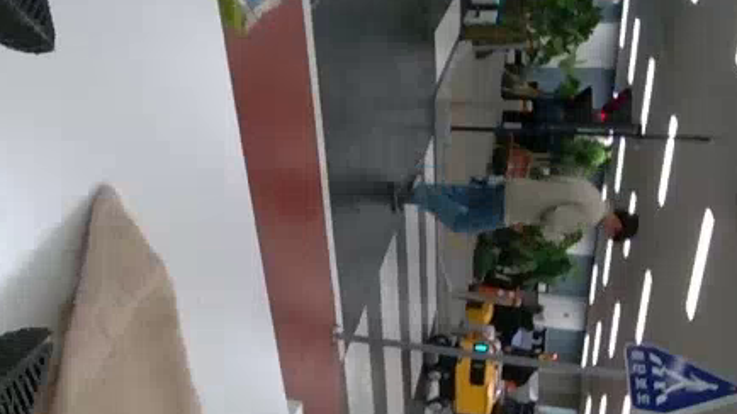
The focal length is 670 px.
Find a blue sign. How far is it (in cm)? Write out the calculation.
Pixel: (669, 386)
Edges: (629, 382), (731, 382)
Size in the image = 731 - 629 = 102 px
Actual size ≈ 46.7 cm
Distance from the camera = focal length · actual size / size in the image = 670 · 46.7 / 102 = 306.8 cm
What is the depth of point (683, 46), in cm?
799.1
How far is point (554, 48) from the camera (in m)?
8.75
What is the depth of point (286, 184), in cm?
301.6
